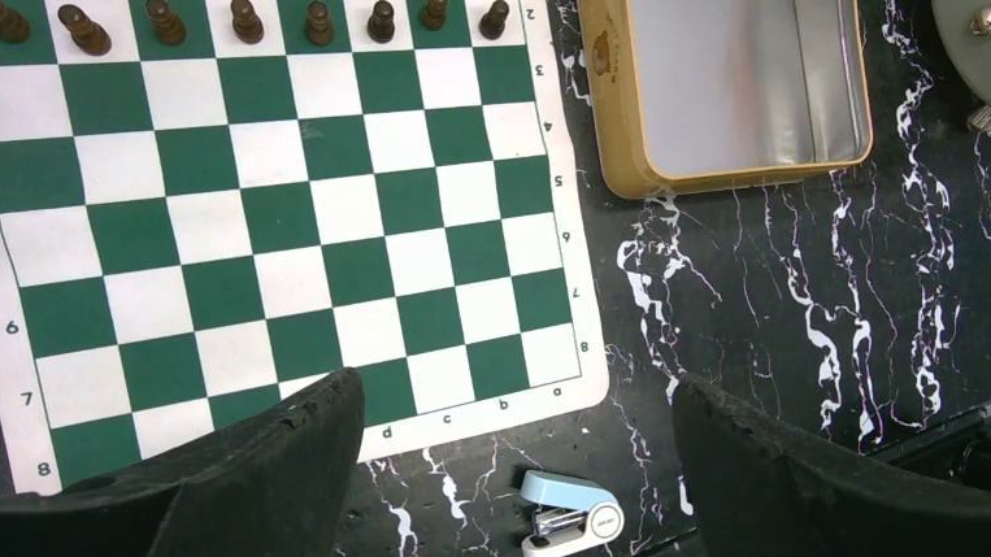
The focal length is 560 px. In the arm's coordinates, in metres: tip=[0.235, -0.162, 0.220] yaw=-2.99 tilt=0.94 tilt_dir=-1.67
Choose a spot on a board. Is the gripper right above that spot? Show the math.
Board: at (285, 208)
Spot straight below the gripper: (412, 351)
Offset right in the image ≈ -0.073 m
Offset up in the image ≈ 0.082 m
Image right, in the arm's axes = (cos(yaw), sin(yaw)) = (cos(-2.99), sin(-2.99)) = (-0.989, -0.151)
Image up, in the arm's axes = (-sin(yaw), cos(yaw)) = (0.151, -0.989)
Move = offset right × image right + offset up × image up = -0.073 × (-0.989, -0.151) + 0.082 × (0.151, -0.989) = (0.085, -0.070) m
Target = tip + move = (0.235, -0.162) + (0.085, -0.070) = (0.320, -0.232) m
Length of the move = √(0.085² + (-0.070)²) = 0.110 m
Lined up (within 0.02 m)? 0.110 ≥ 0.02, so no
